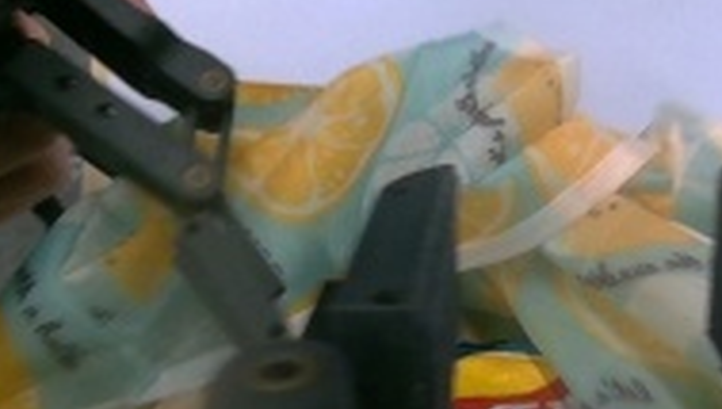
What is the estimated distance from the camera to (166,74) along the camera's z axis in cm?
18.9

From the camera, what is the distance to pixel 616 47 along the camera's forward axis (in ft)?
0.982

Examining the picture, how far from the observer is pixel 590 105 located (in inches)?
11.31

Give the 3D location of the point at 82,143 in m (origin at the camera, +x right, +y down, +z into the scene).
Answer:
(-0.056, -0.013, 0.185)

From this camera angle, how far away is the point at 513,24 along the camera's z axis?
1.063 ft

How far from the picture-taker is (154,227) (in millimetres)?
203

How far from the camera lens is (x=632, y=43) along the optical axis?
298 mm

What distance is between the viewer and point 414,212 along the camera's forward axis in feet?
0.296

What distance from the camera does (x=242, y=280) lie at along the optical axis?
170 mm

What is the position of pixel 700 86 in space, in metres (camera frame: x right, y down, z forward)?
(0.119, -0.042, 0.276)

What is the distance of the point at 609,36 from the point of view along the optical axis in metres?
0.304
